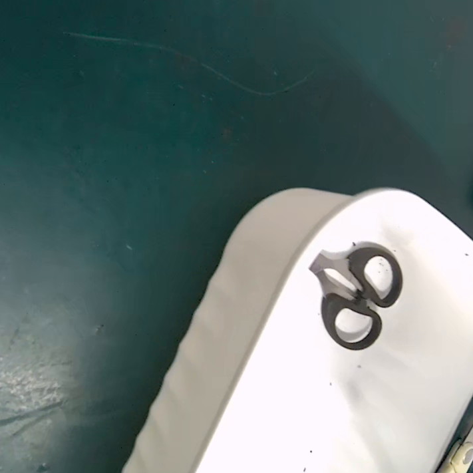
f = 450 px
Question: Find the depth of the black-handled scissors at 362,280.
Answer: roughly 23.6 centimeters

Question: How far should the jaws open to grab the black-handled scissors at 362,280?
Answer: roughly 4.6 centimeters

